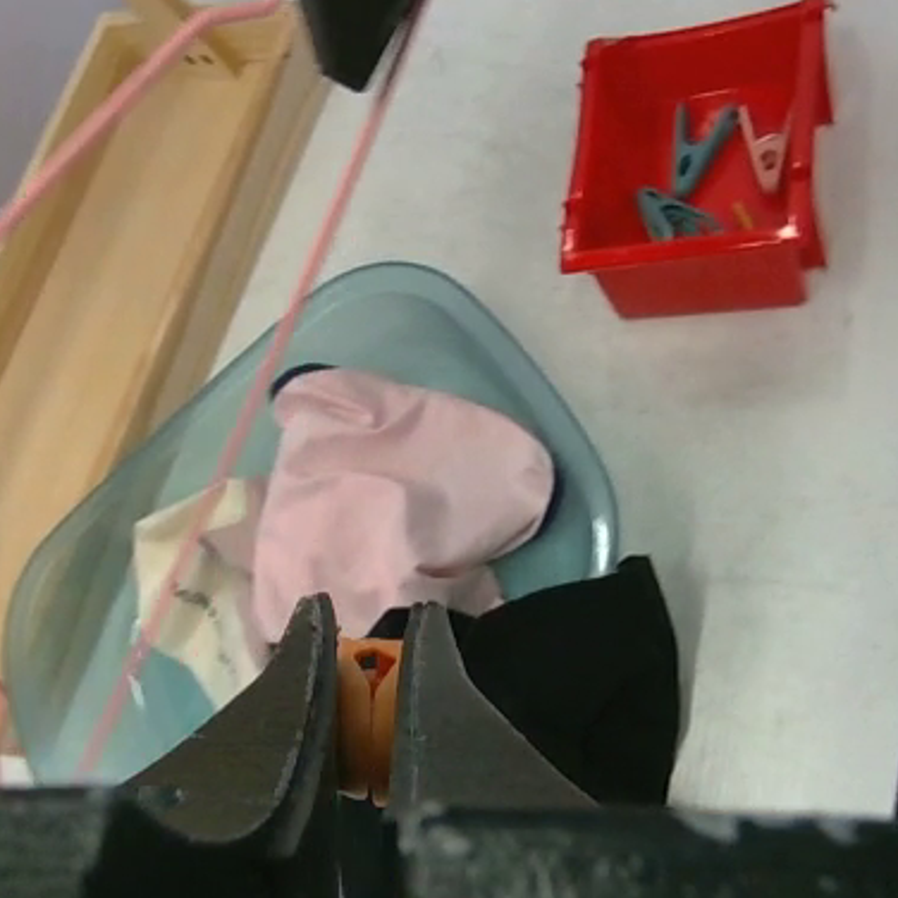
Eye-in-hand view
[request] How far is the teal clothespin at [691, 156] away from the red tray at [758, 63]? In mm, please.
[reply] Looks like 62 mm.
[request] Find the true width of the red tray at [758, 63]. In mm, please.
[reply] roughly 118 mm
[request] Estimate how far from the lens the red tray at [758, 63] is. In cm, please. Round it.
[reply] Roughly 52 cm from the viewpoint.
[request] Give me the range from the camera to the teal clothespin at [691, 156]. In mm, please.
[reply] It's 526 mm away.
